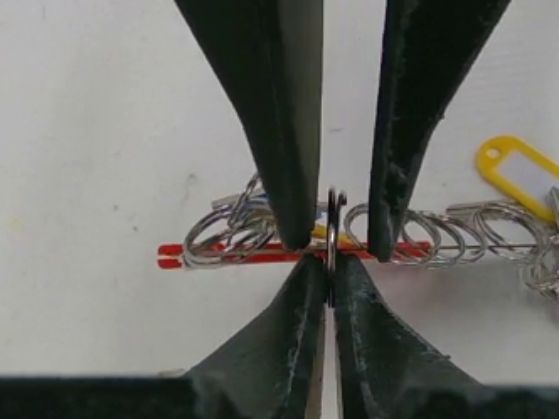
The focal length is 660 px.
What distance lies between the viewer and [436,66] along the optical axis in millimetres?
89

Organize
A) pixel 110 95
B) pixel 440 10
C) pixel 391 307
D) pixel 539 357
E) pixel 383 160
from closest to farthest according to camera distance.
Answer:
1. pixel 440 10
2. pixel 383 160
3. pixel 539 357
4. pixel 391 307
5. pixel 110 95

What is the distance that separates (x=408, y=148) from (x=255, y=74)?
0.088 feet

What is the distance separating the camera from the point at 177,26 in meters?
0.35

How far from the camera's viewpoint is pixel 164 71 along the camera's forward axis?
34.5 centimetres

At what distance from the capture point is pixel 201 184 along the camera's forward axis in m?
0.31

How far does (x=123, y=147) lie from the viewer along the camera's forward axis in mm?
334

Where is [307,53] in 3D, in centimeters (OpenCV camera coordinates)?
(0.5, -2.7, 11.4)

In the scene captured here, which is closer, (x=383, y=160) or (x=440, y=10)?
(x=440, y=10)

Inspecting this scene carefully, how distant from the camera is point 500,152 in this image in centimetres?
27.3

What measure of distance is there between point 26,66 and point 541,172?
28.1cm

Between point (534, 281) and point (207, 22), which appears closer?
point (207, 22)

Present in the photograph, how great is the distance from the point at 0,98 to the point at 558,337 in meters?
0.31

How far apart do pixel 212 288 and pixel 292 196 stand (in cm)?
17.7

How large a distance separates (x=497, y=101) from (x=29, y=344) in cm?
23.5

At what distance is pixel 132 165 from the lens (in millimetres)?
328

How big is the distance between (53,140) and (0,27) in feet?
0.32

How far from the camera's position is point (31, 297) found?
0.32 meters

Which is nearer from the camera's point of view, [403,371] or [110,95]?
[403,371]

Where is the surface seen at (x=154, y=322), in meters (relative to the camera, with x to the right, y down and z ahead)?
(-0.054, 0.049, 0.292)

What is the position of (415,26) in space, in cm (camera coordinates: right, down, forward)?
(1.8, -2.4, 8.4)

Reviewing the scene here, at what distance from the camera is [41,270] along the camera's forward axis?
320 mm

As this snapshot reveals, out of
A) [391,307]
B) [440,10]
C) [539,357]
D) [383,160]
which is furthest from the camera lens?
[391,307]
